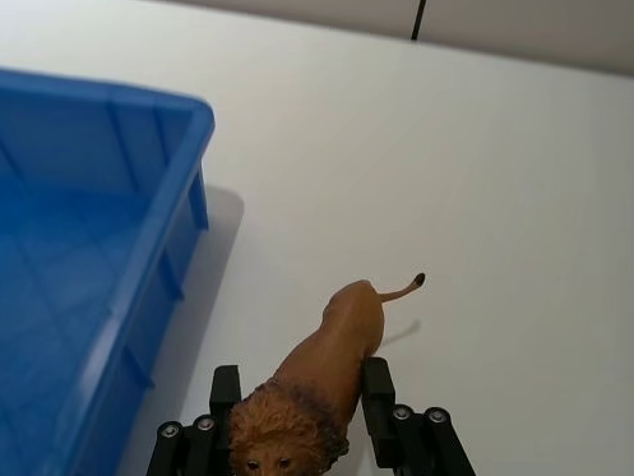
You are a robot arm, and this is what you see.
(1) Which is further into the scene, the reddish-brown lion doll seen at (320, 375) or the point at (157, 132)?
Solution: The point at (157, 132).
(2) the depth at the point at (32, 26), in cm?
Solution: Approximately 39.4 centimeters.
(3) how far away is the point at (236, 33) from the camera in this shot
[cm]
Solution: Approximately 40.4 centimeters.
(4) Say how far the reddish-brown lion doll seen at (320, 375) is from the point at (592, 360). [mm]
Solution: Approximately 164 millimeters.
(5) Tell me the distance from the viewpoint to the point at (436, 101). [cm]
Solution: Approximately 36.8 centimeters.
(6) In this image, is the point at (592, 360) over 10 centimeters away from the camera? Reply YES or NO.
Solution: YES.
